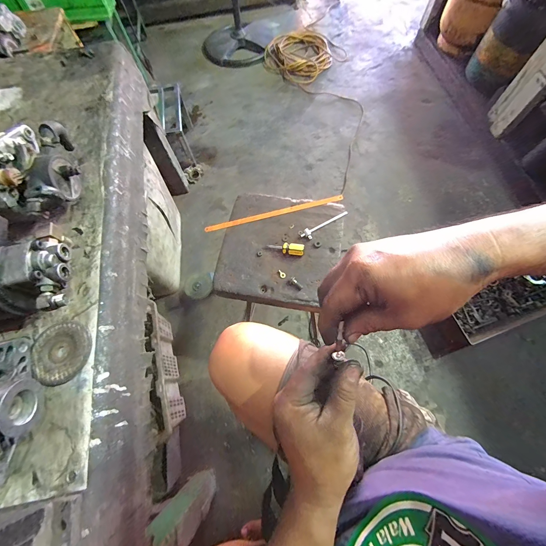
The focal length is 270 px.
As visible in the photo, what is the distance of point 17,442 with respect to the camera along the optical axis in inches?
15.23

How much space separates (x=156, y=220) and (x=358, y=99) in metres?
1.273

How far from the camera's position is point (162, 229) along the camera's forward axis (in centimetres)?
88.4

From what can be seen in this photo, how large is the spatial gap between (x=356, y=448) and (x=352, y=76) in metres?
1.822

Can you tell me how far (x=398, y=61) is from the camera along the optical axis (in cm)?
152.4

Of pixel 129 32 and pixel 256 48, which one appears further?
pixel 256 48

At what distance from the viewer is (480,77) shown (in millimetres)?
1300

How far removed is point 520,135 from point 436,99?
18.12 inches

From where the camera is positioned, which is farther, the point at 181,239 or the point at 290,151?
the point at 290,151

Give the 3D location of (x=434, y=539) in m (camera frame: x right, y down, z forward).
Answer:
(0.134, 0.220, 0.232)

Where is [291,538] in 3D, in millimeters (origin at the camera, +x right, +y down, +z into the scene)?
(17, 235, 249)

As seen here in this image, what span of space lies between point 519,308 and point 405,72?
135.1cm

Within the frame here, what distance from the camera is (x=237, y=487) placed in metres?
0.833

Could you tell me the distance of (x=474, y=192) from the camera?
1.228 m

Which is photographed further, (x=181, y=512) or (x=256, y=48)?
(x=256, y=48)

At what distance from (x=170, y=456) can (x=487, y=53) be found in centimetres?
202.6

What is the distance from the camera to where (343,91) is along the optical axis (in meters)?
1.468

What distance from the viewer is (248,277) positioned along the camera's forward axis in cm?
55.1

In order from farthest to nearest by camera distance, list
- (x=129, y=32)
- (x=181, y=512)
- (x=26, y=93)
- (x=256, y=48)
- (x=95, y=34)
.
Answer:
(x=256, y=48) > (x=129, y=32) > (x=95, y=34) > (x=26, y=93) > (x=181, y=512)

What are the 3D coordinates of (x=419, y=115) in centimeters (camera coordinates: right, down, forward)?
(75.0, -81.0, 137.1)

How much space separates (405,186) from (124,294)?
1.193m

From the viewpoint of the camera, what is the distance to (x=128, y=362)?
0.480 metres

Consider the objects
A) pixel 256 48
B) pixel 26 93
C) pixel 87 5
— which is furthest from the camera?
pixel 256 48
